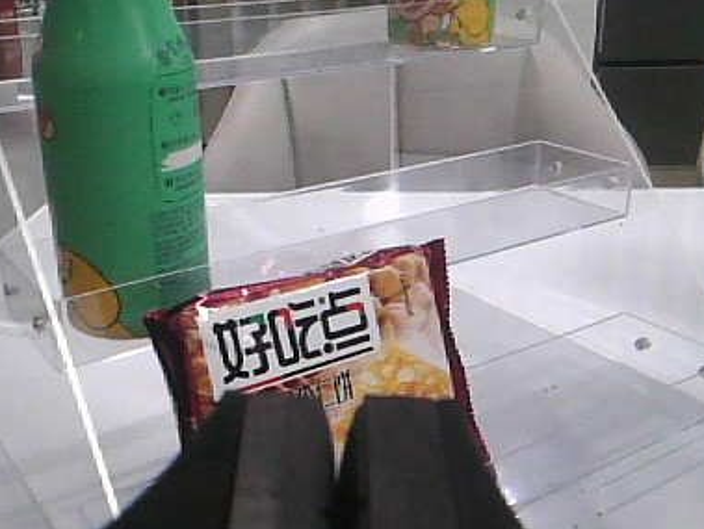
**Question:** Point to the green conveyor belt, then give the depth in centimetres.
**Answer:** No green conveyor belt in this image

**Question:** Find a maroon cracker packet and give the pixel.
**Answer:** (324, 340)

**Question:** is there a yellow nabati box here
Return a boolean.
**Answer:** False

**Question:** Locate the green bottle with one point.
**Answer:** (119, 110)

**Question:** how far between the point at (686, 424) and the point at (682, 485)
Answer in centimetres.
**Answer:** 6.1 centimeters

